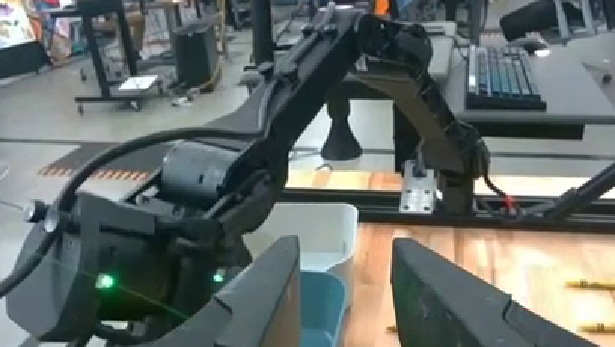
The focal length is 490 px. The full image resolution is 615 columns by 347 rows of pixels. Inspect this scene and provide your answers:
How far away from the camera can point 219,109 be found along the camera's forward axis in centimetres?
408.7

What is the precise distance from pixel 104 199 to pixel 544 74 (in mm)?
1164

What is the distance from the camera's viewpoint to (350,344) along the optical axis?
1.809 feet

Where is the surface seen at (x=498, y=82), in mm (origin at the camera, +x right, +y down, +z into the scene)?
(423, -202, 1085)

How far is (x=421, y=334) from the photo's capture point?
8.6 cm

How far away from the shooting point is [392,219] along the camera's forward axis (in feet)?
2.519

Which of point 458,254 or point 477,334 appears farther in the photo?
point 458,254

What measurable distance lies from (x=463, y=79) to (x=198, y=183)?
97.7cm

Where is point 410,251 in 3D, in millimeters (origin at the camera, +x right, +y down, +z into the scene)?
(20, 15, 97)

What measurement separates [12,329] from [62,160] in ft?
5.842

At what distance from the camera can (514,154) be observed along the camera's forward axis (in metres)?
2.739

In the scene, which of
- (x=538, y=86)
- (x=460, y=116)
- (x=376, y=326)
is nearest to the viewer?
(x=376, y=326)

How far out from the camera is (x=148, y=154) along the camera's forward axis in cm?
321.6

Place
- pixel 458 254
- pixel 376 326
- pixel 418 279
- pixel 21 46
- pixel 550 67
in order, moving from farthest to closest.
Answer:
pixel 21 46 > pixel 550 67 > pixel 458 254 > pixel 376 326 > pixel 418 279

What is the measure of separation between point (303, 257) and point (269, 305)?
638 mm

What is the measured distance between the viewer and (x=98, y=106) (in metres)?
4.482

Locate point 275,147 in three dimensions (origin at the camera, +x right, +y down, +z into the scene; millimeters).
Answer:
(-24, -19, 356)

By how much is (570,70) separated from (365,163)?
1.821 m

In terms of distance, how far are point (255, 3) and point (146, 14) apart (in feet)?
13.463

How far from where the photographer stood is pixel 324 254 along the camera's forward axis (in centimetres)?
70.2

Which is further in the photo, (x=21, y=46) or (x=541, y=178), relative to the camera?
(x=21, y=46)

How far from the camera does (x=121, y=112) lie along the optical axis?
4.261 metres

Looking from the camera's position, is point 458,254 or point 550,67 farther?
point 550,67
